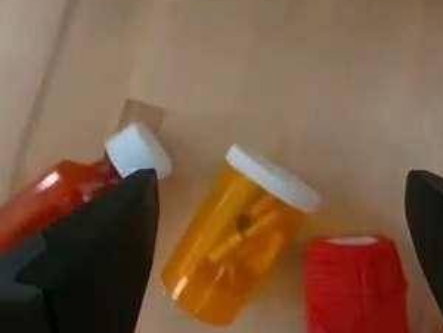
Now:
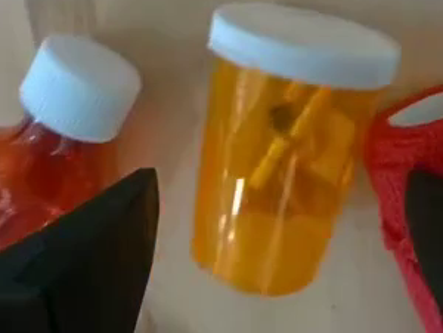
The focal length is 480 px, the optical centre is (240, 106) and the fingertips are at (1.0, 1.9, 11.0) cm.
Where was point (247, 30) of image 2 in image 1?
[250, 156]
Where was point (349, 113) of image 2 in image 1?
[282, 233]
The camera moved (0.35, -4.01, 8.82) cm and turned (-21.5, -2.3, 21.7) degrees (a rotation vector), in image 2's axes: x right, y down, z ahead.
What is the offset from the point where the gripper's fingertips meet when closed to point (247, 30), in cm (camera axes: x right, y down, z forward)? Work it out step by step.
Match in image 1: (250, 156)
Lens distortion: small
Without the rotation = (250, 156) rotated by (21.5, 2.3, -21.7) degrees = (253, -35)
Shift in y = -35 − 30 = -65 px
Pixels from centre = -35 − 106 = -141 px
Depth = (focal length × move down − pixels from centre × move ahead) / shift = (480 × (-4.01) − (-141) × 8.82) / (-65) = (-1924.8 − (-1243.62)) / (-65) = -681.18 / (-65) = 10.5 cm
Right of the camera = (x − centre x) × depth / focal length = (247 − 240) × 10.5 / 480 = 0.2 cm
Down from the camera = (y − centre y) × depth / focal length = (30 − 106) × 10.5 / 480 = -1.7 cm
Offset = (right, down, depth) − fingertips = (0.2, -1.7, 10.5) − (1.0, 1.9, 11.0) = (-0.8, -3.6, -0.5) cm
Between the fingers? no
